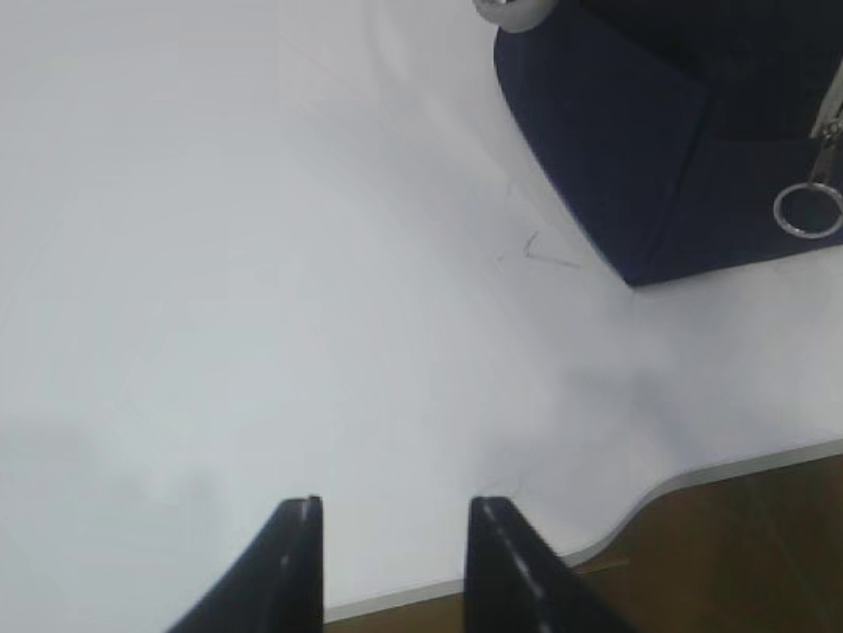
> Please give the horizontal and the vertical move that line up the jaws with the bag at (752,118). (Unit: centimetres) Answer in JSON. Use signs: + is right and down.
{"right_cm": 17.2, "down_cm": -4.7}
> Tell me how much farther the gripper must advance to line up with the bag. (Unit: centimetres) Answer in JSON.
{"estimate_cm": 28.4}
